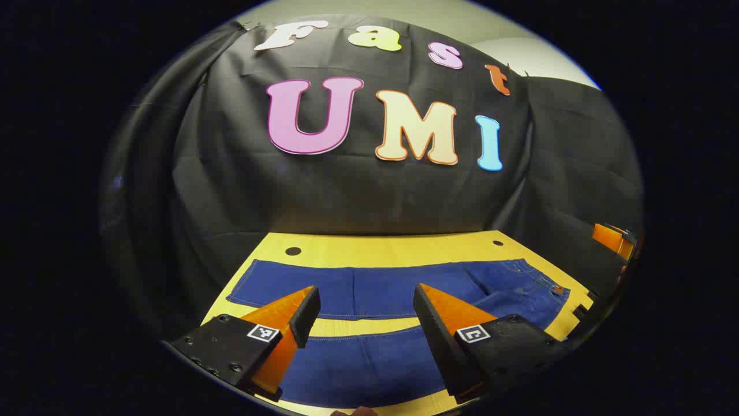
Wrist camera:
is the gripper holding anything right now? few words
no, jaws open and empty
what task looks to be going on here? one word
folding
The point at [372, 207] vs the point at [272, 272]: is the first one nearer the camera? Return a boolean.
False
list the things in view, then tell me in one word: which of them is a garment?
jeans
